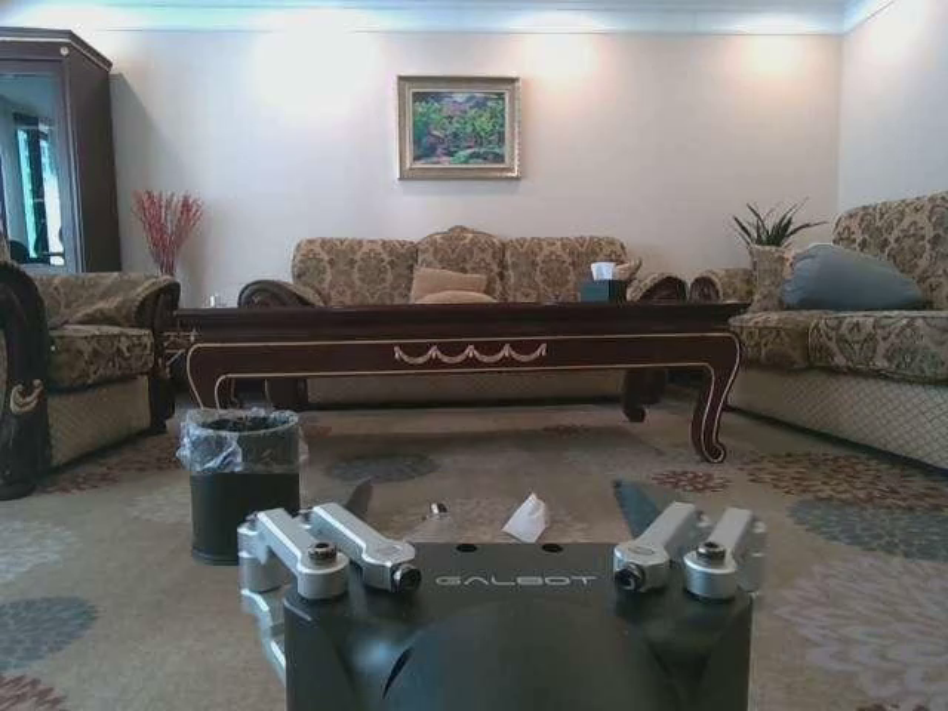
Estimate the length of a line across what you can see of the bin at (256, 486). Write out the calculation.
Physical span ≈ 20.4 cm
Opposite edges: (191, 486), (298, 486)
Span in pixels = 298 - 191 = 107 px
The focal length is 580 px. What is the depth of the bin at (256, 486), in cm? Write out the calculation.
Depth = focal length × physical span / span in pixels = 580 × 20.4 / 107 = 110.6 cm
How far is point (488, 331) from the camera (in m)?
1.75
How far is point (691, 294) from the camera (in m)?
2.94
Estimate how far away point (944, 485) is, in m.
1.55
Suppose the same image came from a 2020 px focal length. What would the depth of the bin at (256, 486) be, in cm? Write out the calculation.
Depth = focal length × physical span / span in pixels = 2020 × 20.4 / 107 = 385.1 cm
